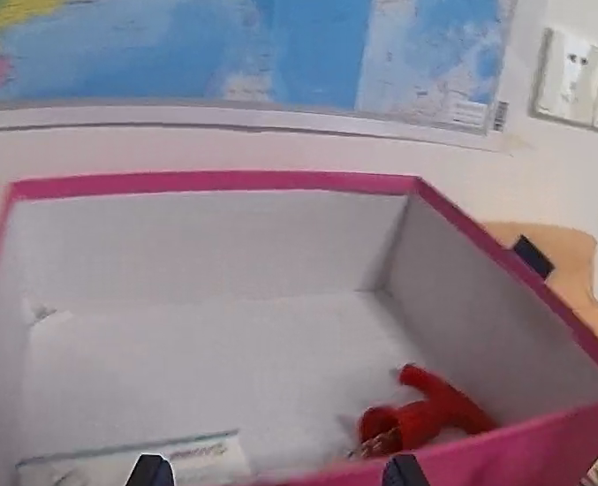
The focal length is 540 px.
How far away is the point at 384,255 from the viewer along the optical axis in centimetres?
43.6

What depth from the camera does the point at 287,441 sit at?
29.4cm

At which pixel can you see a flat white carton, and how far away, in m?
(72,479), 0.222 m

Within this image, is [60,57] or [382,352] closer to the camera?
[60,57]

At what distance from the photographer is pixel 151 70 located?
1.164ft

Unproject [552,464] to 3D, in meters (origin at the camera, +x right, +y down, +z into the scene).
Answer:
(0.121, 0.099, 0.220)

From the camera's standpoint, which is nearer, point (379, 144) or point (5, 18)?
point (5, 18)

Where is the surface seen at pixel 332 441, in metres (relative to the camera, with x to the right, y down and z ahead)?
(0.020, 0.114, 0.300)

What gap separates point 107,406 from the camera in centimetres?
29.3

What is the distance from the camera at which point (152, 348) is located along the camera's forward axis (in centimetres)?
34.5

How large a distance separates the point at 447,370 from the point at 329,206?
0.478 feet

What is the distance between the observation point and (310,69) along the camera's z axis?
1.286 ft

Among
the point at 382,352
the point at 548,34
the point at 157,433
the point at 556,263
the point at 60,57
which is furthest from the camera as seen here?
the point at 556,263

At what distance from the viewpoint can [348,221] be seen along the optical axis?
405mm

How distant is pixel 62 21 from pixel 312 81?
0.604 ft

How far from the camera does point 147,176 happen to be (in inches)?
13.21

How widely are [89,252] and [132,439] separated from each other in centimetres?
13.2

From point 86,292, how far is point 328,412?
18.3 cm
